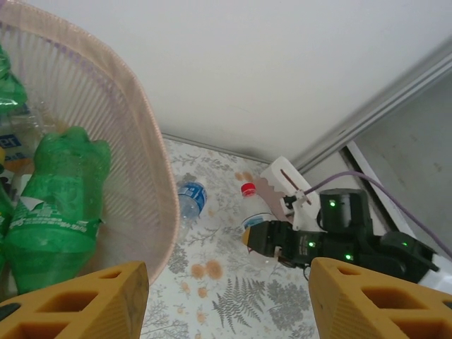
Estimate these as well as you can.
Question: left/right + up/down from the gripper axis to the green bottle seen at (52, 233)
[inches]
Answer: Left by 4.8 in, down by 2.0 in.

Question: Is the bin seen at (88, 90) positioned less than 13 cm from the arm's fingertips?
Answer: No.

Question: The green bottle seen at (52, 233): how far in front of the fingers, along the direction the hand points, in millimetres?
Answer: 85 mm.

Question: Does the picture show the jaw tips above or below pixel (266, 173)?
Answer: Below.

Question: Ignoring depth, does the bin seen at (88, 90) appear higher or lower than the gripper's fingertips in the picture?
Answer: Higher.

